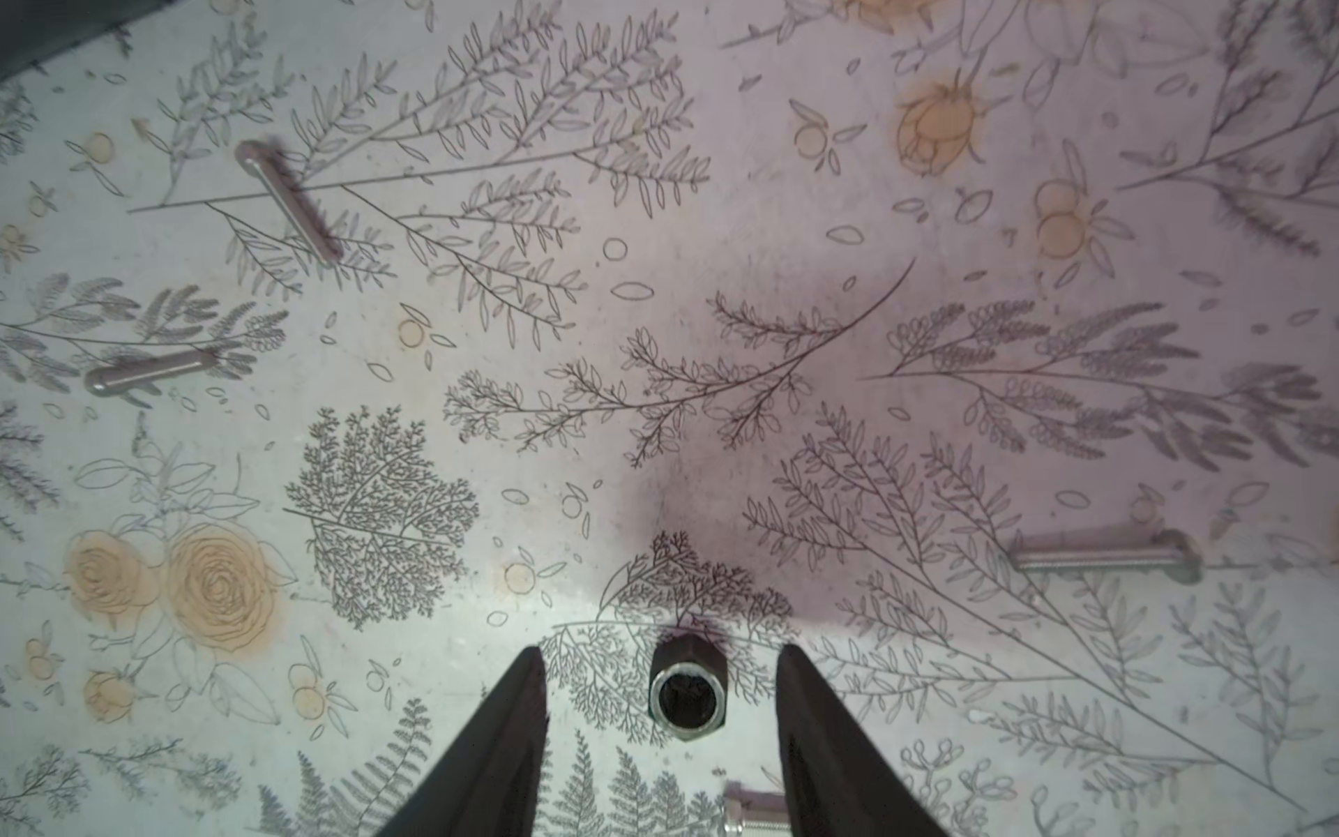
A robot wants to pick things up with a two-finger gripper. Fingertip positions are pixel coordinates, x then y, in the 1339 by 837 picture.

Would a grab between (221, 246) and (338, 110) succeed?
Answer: Yes

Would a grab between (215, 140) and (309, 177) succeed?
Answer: No

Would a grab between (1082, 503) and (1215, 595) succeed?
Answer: No

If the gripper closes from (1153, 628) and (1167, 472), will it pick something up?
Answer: Yes

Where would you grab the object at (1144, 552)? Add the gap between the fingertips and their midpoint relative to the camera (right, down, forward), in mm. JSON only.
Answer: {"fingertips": [[1126, 625], [1170, 469]], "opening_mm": 38, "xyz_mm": [122, 32, 117]}

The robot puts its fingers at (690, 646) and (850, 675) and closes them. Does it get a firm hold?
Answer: No

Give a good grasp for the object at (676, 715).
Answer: [[613, 668], [768, 686]]

